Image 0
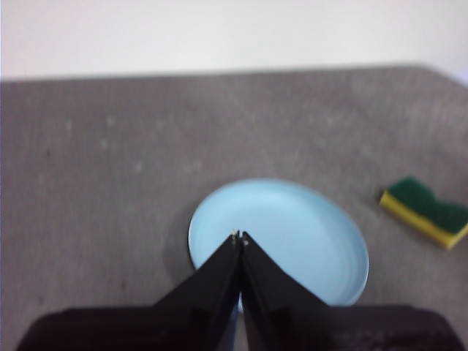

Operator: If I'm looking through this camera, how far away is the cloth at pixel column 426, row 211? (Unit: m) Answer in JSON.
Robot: {"estimate_m": 0.450}
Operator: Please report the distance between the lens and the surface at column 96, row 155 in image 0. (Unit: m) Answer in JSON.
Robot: {"estimate_m": 0.497}
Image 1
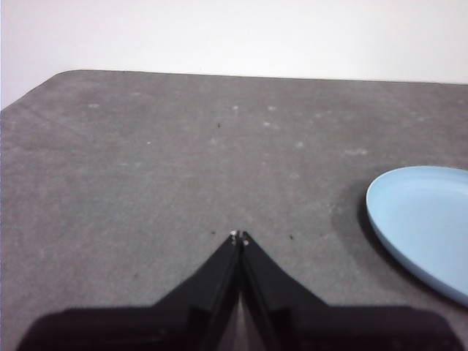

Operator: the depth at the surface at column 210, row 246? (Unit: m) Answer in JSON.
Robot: {"estimate_m": 0.293}
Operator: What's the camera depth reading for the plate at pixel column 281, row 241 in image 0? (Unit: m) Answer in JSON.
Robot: {"estimate_m": 0.402}
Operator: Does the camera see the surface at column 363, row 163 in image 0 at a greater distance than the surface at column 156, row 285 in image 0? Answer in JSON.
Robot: {"estimate": true}
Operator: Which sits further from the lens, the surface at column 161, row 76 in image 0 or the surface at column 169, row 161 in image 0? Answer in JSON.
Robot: {"estimate": "surface at column 161, row 76 in image 0"}
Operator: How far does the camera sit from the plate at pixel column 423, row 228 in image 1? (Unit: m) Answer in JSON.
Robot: {"estimate_m": 0.321}
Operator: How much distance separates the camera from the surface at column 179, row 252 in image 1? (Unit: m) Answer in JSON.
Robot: {"estimate_m": 0.285}
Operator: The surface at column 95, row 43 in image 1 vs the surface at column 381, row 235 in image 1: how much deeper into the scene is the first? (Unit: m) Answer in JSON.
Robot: {"estimate_m": 0.423}
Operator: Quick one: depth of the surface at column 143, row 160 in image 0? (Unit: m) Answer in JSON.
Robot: {"estimate_m": 0.501}
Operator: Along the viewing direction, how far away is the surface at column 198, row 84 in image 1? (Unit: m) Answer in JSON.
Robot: {"estimate_m": 0.680}
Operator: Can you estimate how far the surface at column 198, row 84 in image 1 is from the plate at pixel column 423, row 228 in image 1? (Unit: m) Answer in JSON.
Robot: {"estimate_m": 0.503}
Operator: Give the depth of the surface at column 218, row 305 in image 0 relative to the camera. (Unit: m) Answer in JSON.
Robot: {"estimate_m": 0.081}
